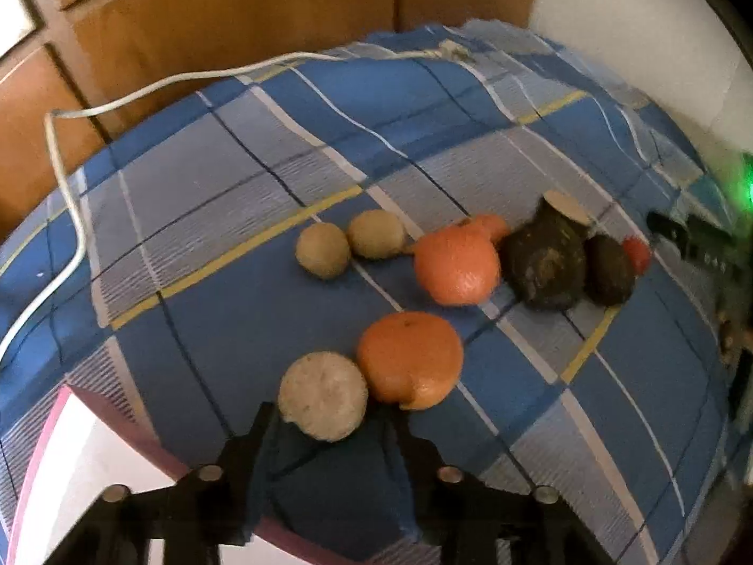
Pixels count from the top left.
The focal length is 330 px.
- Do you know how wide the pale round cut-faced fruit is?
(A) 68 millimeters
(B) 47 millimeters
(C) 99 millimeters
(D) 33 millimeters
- (D) 33 millimeters
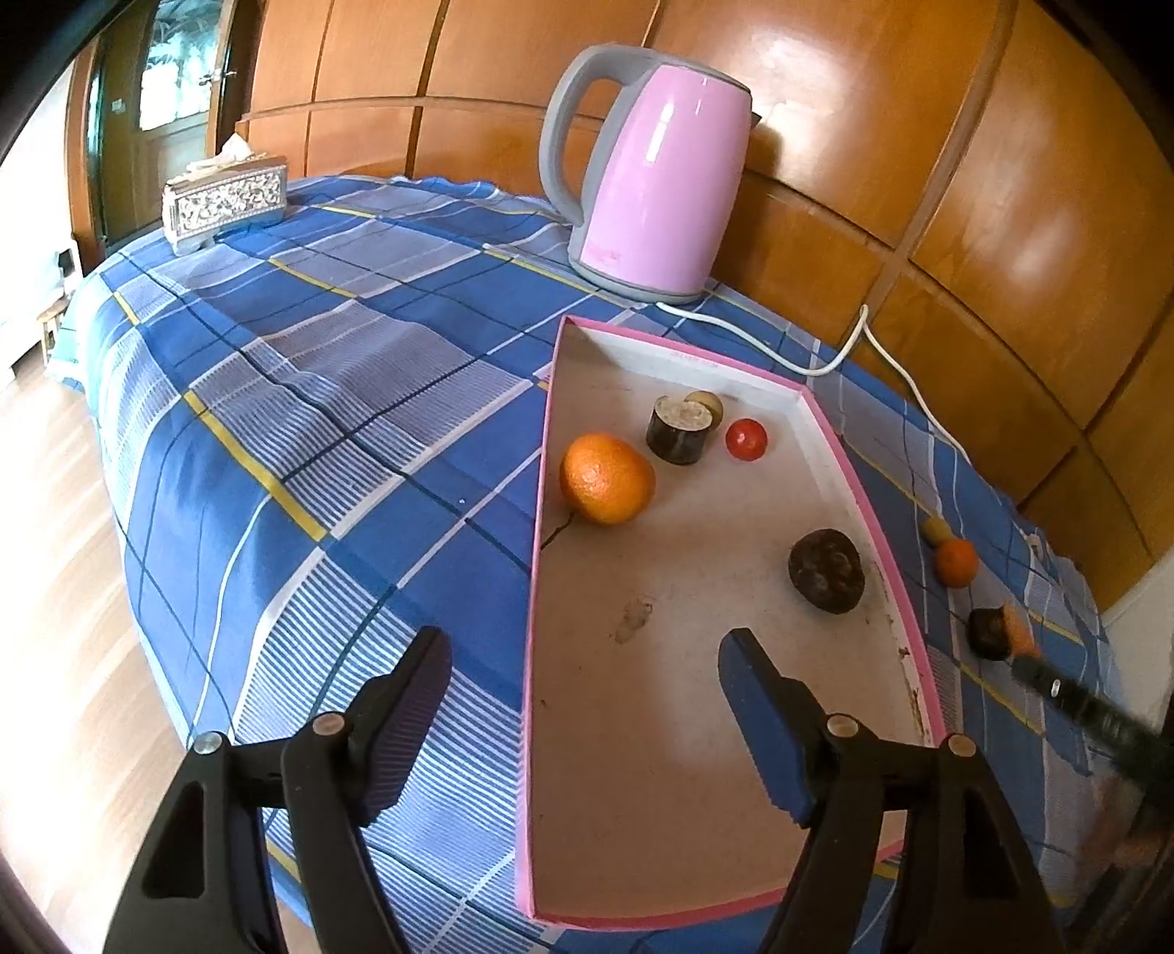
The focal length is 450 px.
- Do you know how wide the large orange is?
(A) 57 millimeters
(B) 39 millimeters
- (B) 39 millimeters
